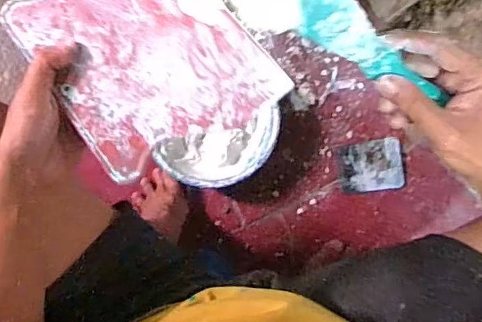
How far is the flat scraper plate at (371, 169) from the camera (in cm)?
78.5
